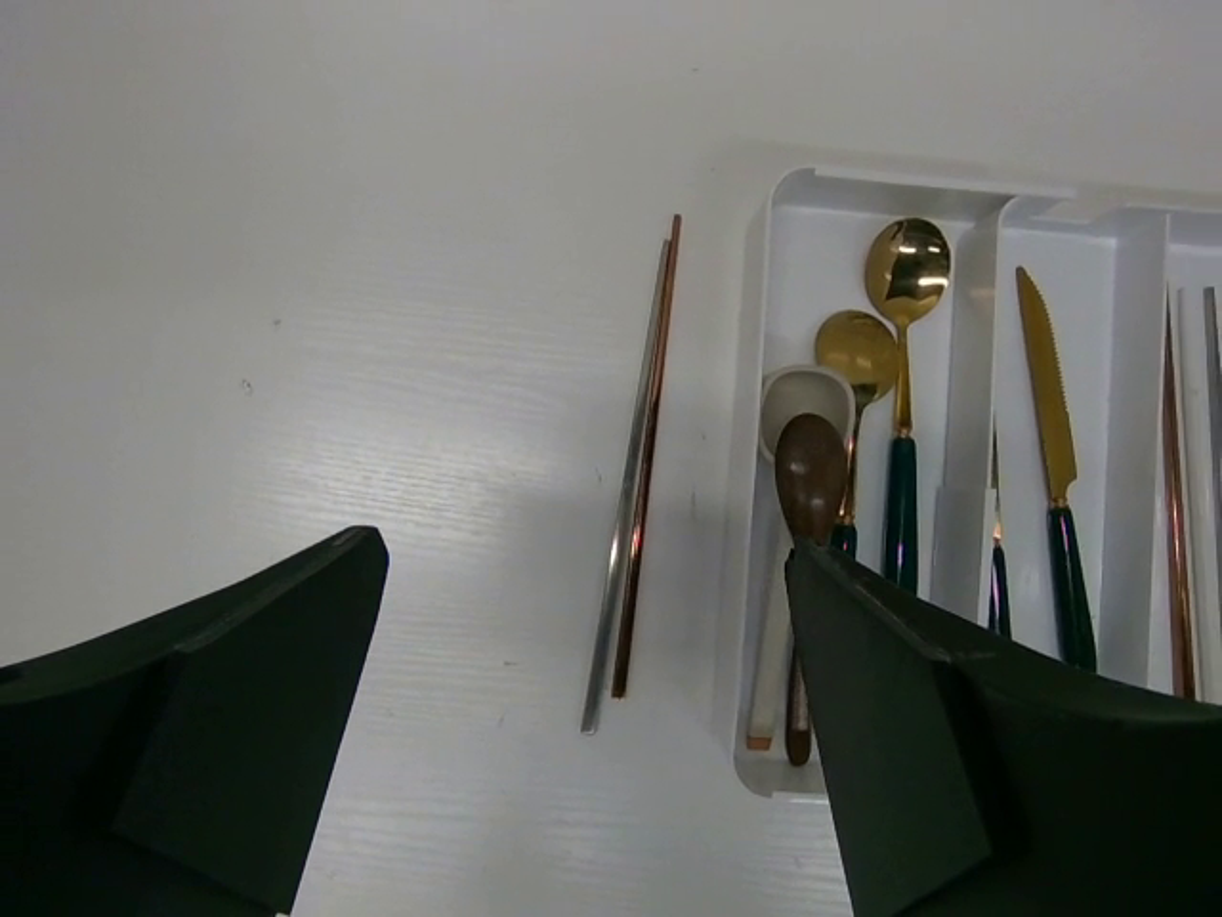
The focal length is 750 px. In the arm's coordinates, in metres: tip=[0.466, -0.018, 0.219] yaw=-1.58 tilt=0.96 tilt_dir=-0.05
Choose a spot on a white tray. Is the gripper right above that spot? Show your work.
White tray: pixel (1100, 253)
Going straight down, the gripper lands at: (576, 533)
Offset right in the image ≈ 0.254 m
Offset up in the image ≈ 0.137 m
Image right, in the arm's axes = (cos(yaw), sin(yaw)) = (cos(-1.58), sin(-1.58)) = (-0.009, -1.000)
Image up, in the arm's axes = (-sin(yaw), cos(yaw)) = (1.000, -0.009)
Move = offset right · image right + offset up · image up = 0.254 · (-0.009, -1.000) + 0.137 · (1.000, -0.009) = (0.135, -0.255) m
Target = tip + move = (0.466, -0.018) + (0.135, -0.255) = (0.601, -0.273) m
Distance to move = √(0.135² + (-0.255)²) = 0.289 m
Lined up (within 0.02 m)? 0.289 ≥ 0.02, so no
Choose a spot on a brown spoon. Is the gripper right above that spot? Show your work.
Brown spoon: pixel (812, 459)
Going straight down, the gripper lands at: (576, 533)
Offset right in the image ≈ 0.100 m
Offset up in the image ≈ 0.033 m
Image right, in the arm's axes = (cos(yaw), sin(yaw)) = (cos(-1.58), sin(-1.58)) = (-0.009, -1.000)
Image up, in the arm's axes = (-sin(yaw), cos(yaw)) = (1.000, -0.009)
Move = offset right · image right + offset up · image up = 0.100 · (-0.009, -1.000) + 0.033 · (1.000, -0.009) = (0.032, -0.100) m
Target = tip + move = (0.466, -0.018) + (0.032, -0.100) = (0.498, -0.118) m
Distance to move = √(0.032² + (-0.100)²) = 0.105 m
Lined up (within 0.02 m)? 0.105 ≥ 0.02, so no
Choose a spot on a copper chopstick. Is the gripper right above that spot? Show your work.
Copper chopstick: pixel (676, 224)
Going straight down, the gripper lands at: (576, 533)
Offset right in the image ≈ 0.046 m
Offset up in the image ≈ 0.147 m
Image right, in the arm's axes = (cos(yaw), sin(yaw)) = (cos(-1.58), sin(-1.58)) = (-0.009, -1.000)
Image up, in the arm's axes = (-sin(yaw), cos(yaw)) = (1.000, -0.009)
Move = offset right · image right + offset up · image up = 0.046 · (-0.009, -1.000) + 0.147 · (1.000, -0.009) = (0.147, -0.047) m
Target = tip + move = (0.466, -0.018) + (0.147, -0.047) = (0.613, -0.065) m
Distance to move = √(0.147² + (-0.047)²) = 0.154 m
Lined up (within 0.02 m)? 0.154 ≥ 0.02, so no
